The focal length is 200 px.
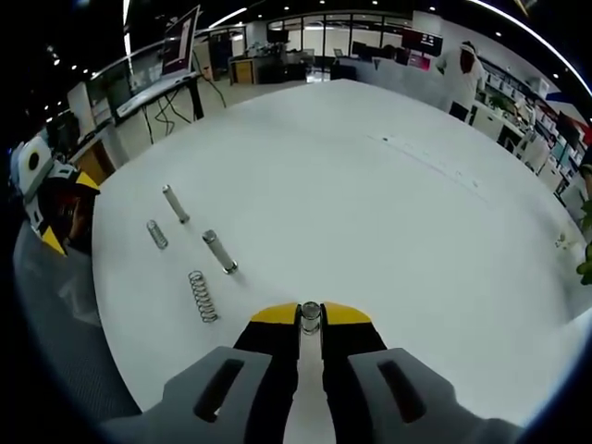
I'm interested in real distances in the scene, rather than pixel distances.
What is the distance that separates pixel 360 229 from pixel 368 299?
3.25 inches

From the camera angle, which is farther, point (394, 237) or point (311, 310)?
point (394, 237)

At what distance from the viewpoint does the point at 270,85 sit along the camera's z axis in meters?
3.717

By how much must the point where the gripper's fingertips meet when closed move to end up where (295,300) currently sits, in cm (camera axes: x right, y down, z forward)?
(-1.1, 1.2, 4.3)

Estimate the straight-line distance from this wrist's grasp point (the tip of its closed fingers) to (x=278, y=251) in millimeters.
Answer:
88

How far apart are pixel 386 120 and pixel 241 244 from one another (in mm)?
487

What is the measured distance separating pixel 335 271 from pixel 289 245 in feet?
0.181

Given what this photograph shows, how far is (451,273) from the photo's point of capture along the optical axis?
0.174 metres

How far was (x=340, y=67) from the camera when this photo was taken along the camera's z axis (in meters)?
3.020

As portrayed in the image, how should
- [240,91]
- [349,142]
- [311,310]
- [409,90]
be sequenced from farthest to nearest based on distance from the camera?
[240,91]
[409,90]
[349,142]
[311,310]

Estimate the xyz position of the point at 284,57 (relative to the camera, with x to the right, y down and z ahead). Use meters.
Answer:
(-0.455, -3.848, 3.487)

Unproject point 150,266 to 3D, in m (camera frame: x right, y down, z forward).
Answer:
(-0.191, 0.059, 0.184)

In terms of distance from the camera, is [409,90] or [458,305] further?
[409,90]

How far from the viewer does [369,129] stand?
409 mm

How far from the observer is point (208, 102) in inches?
113.63

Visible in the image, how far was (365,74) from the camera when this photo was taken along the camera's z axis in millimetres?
2629

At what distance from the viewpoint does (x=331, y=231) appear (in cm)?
21.8

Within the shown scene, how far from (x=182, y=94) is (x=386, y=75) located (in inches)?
179.35

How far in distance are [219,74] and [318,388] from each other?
6075 mm

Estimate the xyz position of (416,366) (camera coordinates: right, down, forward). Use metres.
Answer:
(0.038, 0.050, 0.043)

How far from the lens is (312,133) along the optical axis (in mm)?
381

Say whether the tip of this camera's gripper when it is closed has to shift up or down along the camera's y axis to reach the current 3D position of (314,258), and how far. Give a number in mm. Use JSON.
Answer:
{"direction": "up", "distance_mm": 22}

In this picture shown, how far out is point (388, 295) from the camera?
16.6cm

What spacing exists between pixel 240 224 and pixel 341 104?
0.515m

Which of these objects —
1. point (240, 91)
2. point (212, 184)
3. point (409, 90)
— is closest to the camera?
point (212, 184)

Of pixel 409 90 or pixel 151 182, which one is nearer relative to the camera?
pixel 151 182

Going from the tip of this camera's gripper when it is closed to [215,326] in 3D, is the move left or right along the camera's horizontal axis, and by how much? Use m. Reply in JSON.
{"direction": "left", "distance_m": 0.086}
